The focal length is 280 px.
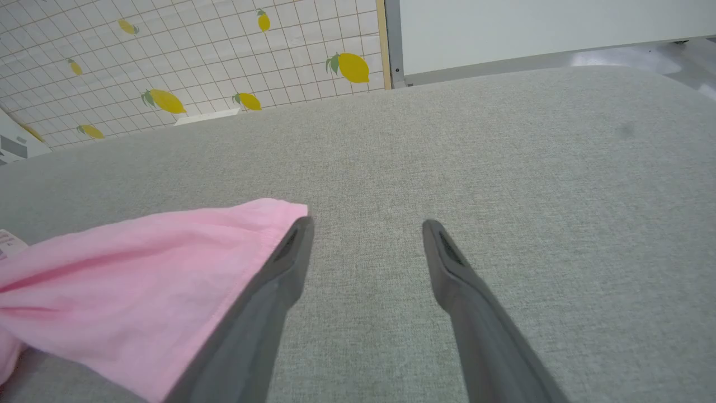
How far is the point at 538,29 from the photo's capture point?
851 millimetres

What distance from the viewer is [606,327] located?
12.2cm

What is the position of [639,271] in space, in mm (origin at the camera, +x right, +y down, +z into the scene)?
(144, 36, 135)

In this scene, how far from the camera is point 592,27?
0.837m

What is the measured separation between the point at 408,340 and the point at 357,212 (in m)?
0.087

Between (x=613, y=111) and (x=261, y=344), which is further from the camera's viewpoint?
(x=613, y=111)

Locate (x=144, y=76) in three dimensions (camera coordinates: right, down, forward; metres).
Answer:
(-0.627, -0.367, 0.793)

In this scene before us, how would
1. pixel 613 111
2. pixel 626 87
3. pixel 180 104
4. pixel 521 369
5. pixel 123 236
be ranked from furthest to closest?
pixel 180 104 → pixel 626 87 → pixel 613 111 → pixel 123 236 → pixel 521 369

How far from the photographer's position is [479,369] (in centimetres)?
6.1

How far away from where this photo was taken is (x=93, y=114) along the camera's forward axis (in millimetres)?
879

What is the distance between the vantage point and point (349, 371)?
0.421 ft

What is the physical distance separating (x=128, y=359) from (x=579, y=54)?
1296mm

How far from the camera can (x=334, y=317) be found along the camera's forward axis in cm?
14.6

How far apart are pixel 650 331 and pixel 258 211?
216 millimetres

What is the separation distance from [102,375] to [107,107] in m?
1.060

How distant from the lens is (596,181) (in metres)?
0.179

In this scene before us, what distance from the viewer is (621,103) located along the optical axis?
0.792ft

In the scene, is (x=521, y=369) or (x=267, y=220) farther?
(x=267, y=220)

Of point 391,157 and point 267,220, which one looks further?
point 391,157

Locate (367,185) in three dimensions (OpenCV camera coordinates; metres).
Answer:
(0.007, -0.012, 0.208)

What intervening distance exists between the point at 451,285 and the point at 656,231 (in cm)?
15.9

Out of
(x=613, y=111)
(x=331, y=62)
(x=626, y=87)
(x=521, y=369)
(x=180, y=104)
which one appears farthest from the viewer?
(x=180, y=104)

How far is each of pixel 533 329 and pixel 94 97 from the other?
1.219m
